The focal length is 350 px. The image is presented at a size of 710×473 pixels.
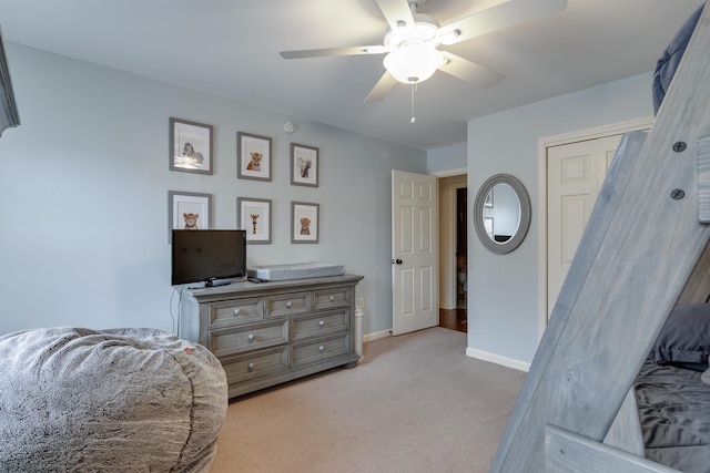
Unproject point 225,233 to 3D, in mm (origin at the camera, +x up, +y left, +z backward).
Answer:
(26, 1026, -2777)

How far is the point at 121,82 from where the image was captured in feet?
8.37

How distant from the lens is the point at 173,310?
9.05ft

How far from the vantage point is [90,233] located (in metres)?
2.43

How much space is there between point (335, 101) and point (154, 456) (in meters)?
2.76

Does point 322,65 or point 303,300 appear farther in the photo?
point 303,300

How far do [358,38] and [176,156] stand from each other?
1.68 m

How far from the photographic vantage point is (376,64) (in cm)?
241

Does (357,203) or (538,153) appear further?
(357,203)

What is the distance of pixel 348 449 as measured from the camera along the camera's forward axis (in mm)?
2031

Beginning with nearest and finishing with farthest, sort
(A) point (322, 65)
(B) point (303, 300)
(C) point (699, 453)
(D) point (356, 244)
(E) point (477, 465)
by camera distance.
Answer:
(C) point (699, 453)
(E) point (477, 465)
(A) point (322, 65)
(B) point (303, 300)
(D) point (356, 244)

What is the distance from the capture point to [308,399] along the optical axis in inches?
104

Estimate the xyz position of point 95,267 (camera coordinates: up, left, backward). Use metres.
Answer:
(-0.22, 1.81, -2.45)

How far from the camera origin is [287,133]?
3461 millimetres

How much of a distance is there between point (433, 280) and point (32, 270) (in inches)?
159

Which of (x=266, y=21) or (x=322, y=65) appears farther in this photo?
(x=322, y=65)

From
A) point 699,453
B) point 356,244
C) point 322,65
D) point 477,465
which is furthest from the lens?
point 356,244

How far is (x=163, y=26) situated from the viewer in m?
2.02

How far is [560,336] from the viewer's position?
0.53 metres

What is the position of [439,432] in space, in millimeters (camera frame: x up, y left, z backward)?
(-1235, -534, -2201)

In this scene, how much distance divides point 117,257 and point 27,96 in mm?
1150

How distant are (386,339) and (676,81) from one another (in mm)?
3998

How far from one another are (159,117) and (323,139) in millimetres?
1575
